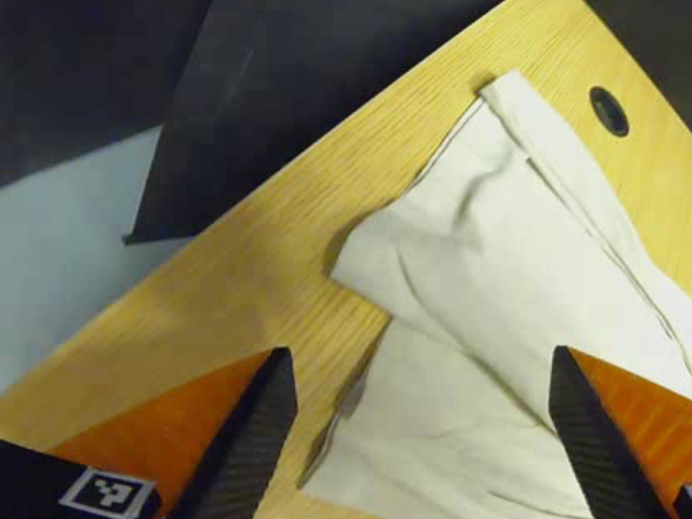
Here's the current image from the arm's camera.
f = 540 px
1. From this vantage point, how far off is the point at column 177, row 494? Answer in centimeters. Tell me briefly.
About 9 cm.
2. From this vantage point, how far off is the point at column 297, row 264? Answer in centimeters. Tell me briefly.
About 26 cm.
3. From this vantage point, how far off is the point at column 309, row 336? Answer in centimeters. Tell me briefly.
About 25 cm.
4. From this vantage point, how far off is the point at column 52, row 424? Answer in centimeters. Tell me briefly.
About 19 cm.
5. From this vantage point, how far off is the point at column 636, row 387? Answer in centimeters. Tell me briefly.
About 12 cm.
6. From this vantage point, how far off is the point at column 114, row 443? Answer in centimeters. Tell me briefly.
About 10 cm.
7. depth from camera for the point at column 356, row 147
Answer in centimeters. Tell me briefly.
Approximately 29 cm.
